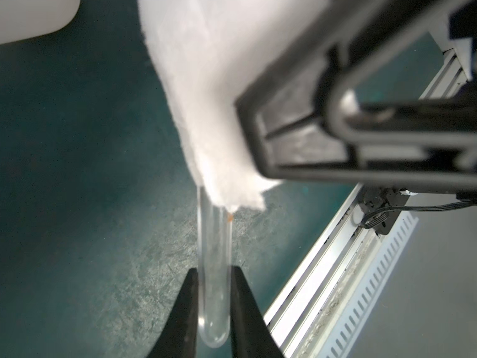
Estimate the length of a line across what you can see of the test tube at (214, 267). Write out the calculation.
Actual size ~ 1.4 cm
Edges: (198, 267), (230, 267)
Apparent size = 230 - 198 = 32 px
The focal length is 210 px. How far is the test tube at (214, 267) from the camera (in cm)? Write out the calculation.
Distance = focal length * actual size / apparent size = 210 * 1.4 / 32 = 9.2 cm
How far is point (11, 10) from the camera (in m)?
0.136
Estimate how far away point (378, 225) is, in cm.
29.6
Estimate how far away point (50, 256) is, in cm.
16.9
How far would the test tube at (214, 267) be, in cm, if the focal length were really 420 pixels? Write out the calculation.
Distance = focal length * actual size / apparent size = 420 * 1.4 / 32 = 18.4 cm
